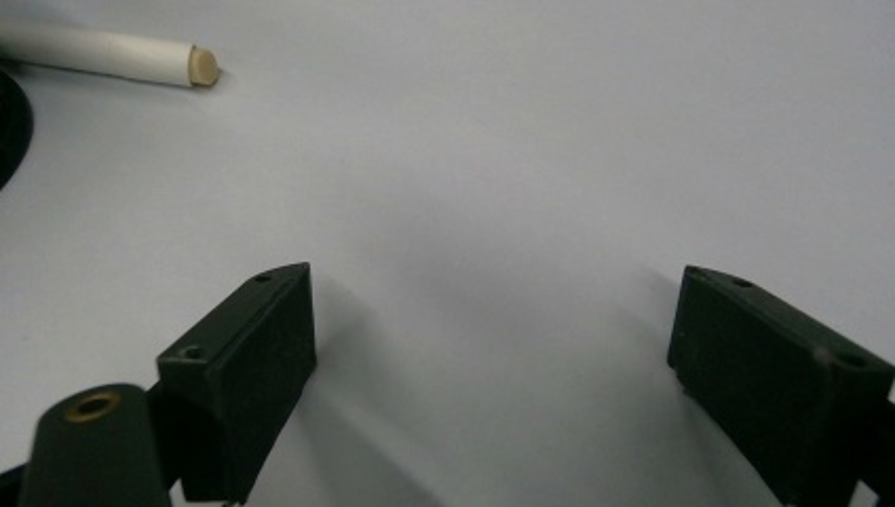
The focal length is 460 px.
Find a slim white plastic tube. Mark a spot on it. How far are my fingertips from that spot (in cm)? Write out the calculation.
Where the fingertips would meet: pixel (483, 280), depth ≈ 11.2 cm
Slim white plastic tube: pixel (140, 58), depth ≈ 13.6 cm
Ahead = object depth - fingertip depth = 13.6 - 11.2 = 2.4 cm
Right of the fingertips ≈ -10.1 cm
Down from the fingertips ≈ -6.5 cm
Distance = √(ahead² + right² + down²) = √(2.4² + (-10.1)² + (-6.5)²) = 12.2 cm
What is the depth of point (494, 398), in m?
0.097
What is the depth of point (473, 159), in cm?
12.8
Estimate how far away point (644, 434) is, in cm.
9.3
